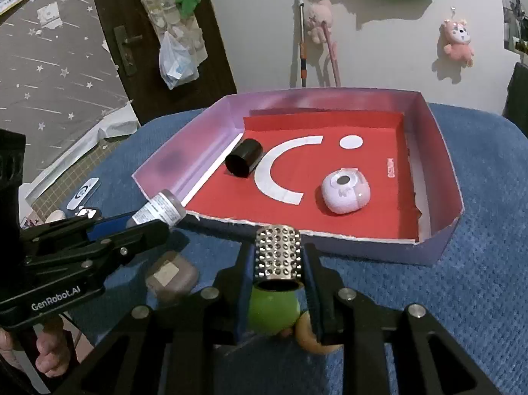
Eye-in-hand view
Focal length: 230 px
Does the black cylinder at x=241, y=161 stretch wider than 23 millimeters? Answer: Yes.
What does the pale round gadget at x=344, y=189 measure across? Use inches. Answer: 1.8
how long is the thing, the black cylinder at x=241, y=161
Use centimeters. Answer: 5.4
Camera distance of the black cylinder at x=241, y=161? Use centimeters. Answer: 29.7
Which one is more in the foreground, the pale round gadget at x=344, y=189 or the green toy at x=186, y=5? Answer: pale round gadget
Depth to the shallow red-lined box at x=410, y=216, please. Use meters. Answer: 0.192
